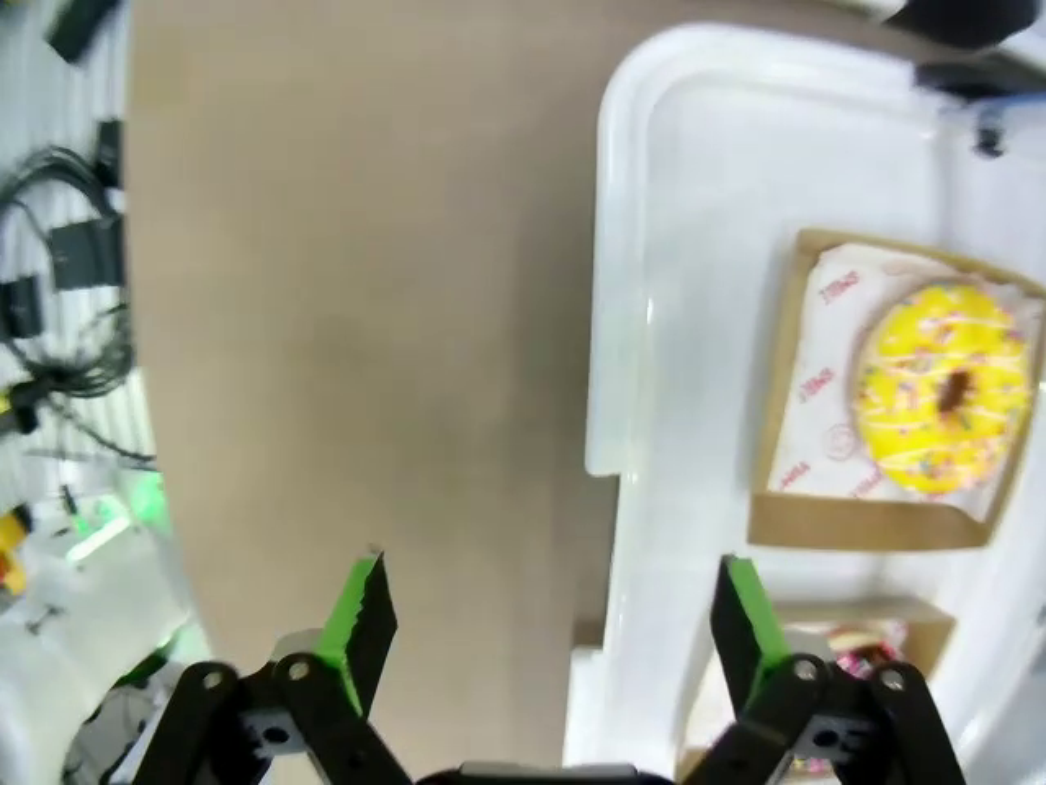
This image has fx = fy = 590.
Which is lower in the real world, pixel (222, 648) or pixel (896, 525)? Pixel (222, 648).
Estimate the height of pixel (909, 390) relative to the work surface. 3.6 centimetres.
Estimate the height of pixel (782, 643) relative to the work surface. 16.3 centimetres.
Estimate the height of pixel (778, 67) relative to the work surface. 2.4 centimetres.
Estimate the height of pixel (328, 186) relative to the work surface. 0.0 centimetres.
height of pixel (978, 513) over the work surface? 2.0 centimetres.
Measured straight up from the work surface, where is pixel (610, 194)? 2.7 centimetres.
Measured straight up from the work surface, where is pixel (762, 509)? 1.6 centimetres.
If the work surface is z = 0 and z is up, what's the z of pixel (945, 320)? 3.5 centimetres.
